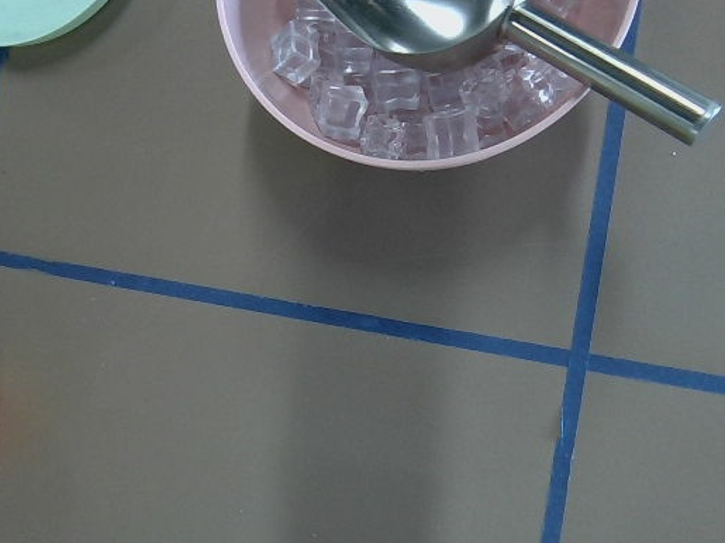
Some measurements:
From the viewpoint of this photo, the point at (399,96) is 348 millimeters away.
The distance from the camera to the point at (638,353) comes out to 370 millimeters.
The z-distance from the camera to the point at (441,449) is 383 millimeters.
The distance from the camera to the point at (69,425) is 418 millimeters.
As the crow flies, the point at (182,459) to the point at (660,177) is 332 millimeters.
Relative to the camera, the point at (682,480) sits at a depth of 363 millimeters.
As the crow flies, the point at (638,353) to the point at (441,449) is 125 millimeters.
